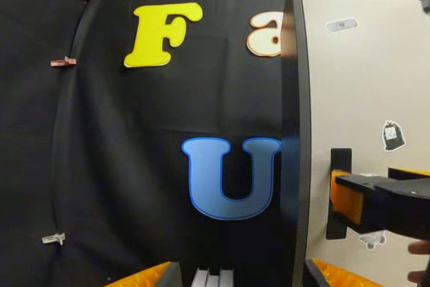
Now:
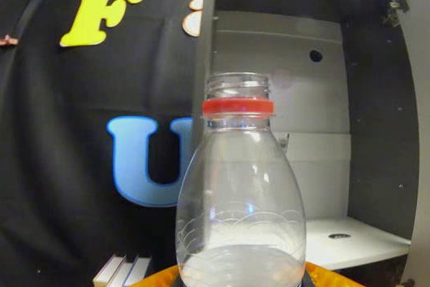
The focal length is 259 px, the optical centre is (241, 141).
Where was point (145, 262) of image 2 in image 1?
[229, 274]
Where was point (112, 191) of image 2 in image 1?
[189, 207]
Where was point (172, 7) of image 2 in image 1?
[233, 25]
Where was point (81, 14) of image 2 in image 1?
[141, 33]
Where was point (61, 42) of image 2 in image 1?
[125, 63]
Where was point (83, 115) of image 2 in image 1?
[157, 136]
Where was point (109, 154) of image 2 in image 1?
[185, 173]
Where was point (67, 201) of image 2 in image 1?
[144, 215]
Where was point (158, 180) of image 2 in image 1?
[233, 196]
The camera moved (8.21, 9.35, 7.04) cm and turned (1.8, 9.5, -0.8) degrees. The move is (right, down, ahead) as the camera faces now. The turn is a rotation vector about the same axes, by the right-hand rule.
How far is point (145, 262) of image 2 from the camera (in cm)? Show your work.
In image 1: (229, 274)
Lens distortion: too large to triangulate
Estimated depth: about 49.5 cm
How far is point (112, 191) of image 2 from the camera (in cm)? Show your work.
In image 1: (189, 207)
Lens distortion: too large to triangulate
Estimated depth: about 69.7 cm
